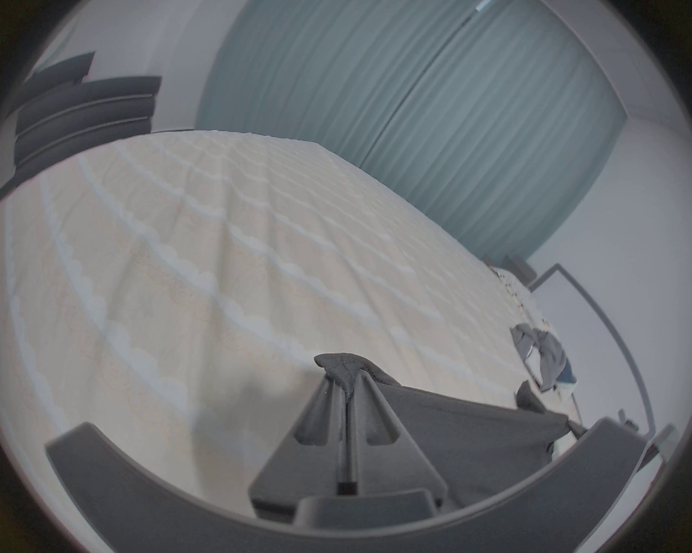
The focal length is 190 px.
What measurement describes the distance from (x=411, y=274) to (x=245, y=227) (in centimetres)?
28.1

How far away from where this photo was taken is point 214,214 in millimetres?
185

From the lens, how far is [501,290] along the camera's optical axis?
0.874m

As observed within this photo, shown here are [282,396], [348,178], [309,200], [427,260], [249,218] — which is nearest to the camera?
[282,396]

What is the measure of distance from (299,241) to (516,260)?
1985 millimetres

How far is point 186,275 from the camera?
0.414ft

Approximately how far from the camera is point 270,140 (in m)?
0.556

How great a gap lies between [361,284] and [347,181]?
0.473m

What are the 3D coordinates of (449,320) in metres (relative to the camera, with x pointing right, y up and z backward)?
(0.185, -0.078, -0.300)

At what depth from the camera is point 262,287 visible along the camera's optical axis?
0.163m

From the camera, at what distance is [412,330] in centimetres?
22.9

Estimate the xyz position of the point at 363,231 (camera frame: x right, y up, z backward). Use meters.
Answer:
(0.036, 0.089, -0.359)

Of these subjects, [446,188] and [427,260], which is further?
[446,188]

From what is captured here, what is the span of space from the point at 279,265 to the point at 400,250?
0.276 meters

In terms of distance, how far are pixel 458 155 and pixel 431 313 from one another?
55.13 inches

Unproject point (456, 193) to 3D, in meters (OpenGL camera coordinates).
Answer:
(0.848, 0.643, -1.225)

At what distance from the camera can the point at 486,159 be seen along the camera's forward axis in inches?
40.31

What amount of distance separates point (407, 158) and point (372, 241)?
119.7 centimetres

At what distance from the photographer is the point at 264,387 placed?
110mm

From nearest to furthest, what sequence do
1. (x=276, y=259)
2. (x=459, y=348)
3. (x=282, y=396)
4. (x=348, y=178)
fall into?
1. (x=282, y=396)
2. (x=276, y=259)
3. (x=459, y=348)
4. (x=348, y=178)

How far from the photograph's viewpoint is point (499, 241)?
1367 mm

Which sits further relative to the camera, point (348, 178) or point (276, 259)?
point (348, 178)

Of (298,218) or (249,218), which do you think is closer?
(249,218)
